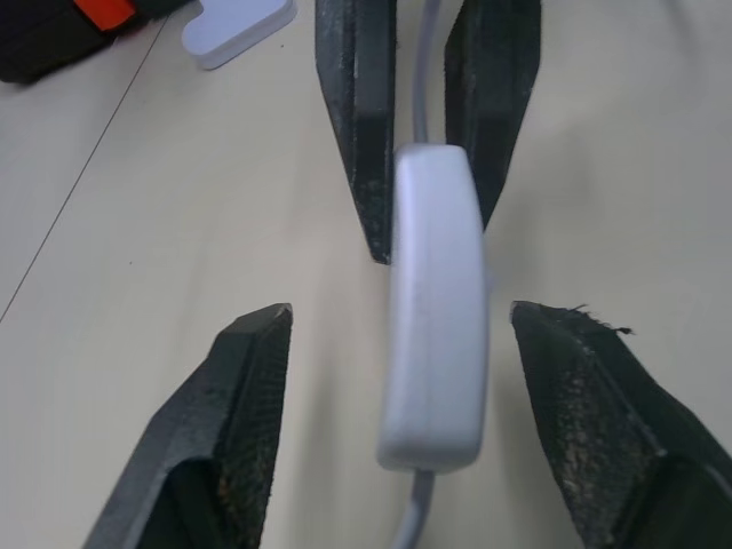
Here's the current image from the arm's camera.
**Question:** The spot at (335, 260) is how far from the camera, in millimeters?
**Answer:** approximately 180 mm

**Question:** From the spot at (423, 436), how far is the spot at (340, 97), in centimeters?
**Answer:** approximately 6.1 cm

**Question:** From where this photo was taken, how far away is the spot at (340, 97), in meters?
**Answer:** approximately 0.084 m

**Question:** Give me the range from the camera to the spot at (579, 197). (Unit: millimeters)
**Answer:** approximately 157 mm

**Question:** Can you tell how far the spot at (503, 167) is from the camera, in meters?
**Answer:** approximately 0.088 m

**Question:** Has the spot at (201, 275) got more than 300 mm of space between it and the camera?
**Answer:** no

